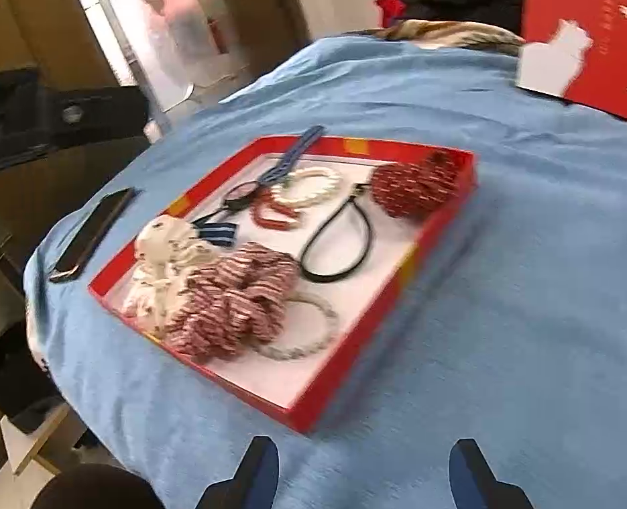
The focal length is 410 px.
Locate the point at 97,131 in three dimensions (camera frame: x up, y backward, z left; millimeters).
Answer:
(42, -114, 68)

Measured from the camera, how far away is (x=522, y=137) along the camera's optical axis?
38.9 cm

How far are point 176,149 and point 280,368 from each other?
1.603 feet

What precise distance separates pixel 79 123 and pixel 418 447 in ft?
0.665

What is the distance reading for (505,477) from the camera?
161 mm

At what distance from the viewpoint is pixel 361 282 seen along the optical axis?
0.281 metres

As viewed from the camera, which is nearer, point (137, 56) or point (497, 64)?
point (497, 64)

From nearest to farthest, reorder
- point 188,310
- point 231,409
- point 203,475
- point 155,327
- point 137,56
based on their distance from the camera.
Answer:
point 203,475 < point 231,409 < point 188,310 < point 155,327 < point 137,56

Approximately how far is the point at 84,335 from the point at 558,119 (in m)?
0.567

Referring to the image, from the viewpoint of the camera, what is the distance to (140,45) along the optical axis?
90.1cm

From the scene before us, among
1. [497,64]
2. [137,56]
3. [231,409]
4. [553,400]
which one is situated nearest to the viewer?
[553,400]

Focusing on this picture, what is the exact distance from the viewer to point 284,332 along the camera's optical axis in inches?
10.48

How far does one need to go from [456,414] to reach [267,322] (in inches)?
5.02

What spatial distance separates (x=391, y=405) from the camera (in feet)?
0.688

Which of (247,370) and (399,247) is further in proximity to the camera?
(399,247)

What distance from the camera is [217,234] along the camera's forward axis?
0.356 metres

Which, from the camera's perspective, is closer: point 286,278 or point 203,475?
point 203,475

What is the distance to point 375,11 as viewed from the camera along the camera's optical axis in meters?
1.056

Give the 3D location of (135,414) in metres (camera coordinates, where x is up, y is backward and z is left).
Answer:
(-0.109, -0.265, 0.134)

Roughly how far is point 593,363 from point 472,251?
0.120m

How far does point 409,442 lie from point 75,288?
0.412 meters

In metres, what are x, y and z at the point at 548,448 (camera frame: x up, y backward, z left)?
(-0.093, -0.164, -0.117)

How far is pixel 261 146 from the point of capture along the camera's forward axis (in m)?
0.484
